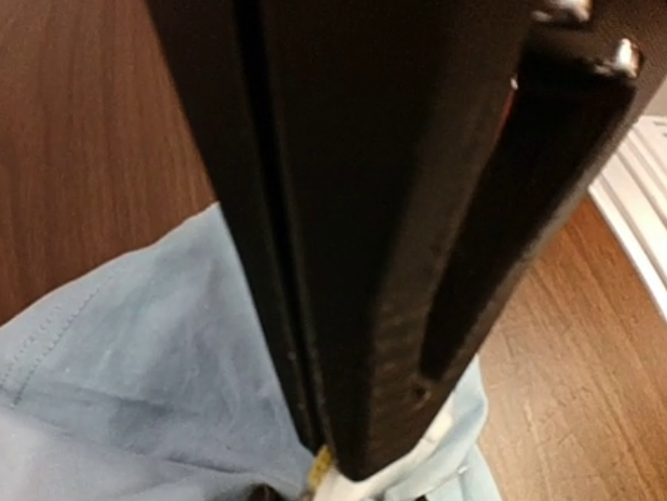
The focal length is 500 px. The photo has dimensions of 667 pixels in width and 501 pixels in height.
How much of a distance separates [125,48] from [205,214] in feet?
0.435

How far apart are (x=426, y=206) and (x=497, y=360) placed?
152 mm

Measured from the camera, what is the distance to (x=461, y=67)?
0.095 feet

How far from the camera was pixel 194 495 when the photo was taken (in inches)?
4.50

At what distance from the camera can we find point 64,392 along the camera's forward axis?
132 millimetres

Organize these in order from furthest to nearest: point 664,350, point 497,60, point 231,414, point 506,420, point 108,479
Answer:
point 664,350
point 506,420
point 231,414
point 108,479
point 497,60

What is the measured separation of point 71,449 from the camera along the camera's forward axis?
4.57 inches

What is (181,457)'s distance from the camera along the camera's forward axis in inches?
5.03

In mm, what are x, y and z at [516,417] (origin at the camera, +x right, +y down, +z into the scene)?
(64, 59, 161)

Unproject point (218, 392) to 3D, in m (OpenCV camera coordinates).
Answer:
(-0.034, 0.042, 0.142)

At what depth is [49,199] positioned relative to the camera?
0.178m

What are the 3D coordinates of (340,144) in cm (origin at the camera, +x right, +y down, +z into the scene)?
(0.1, -0.8, 3.7)

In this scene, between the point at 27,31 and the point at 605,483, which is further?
the point at 27,31

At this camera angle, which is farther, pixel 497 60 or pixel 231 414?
pixel 231 414

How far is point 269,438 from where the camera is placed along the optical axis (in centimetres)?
13.4

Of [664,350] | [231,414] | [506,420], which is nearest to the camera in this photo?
[231,414]

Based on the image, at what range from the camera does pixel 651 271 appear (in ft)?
0.693

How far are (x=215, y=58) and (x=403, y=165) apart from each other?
21 mm

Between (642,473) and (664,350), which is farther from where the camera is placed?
(664,350)

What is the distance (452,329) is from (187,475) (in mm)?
94

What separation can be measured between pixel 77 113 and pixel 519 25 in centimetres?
22.7

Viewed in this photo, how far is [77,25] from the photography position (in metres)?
0.246

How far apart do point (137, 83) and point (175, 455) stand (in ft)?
0.579
